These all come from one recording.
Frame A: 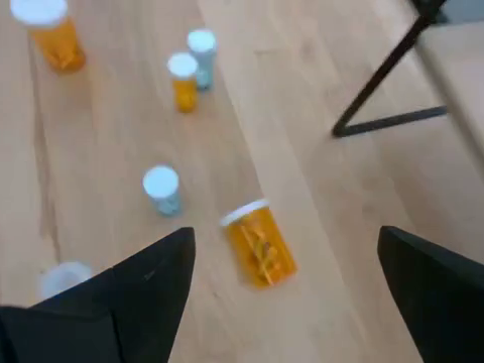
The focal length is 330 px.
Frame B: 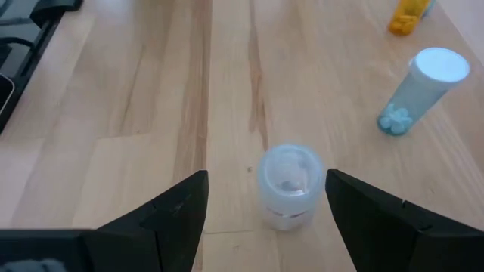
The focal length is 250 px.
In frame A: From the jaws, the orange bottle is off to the left as seen in the photo.
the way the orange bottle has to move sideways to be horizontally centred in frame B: left.
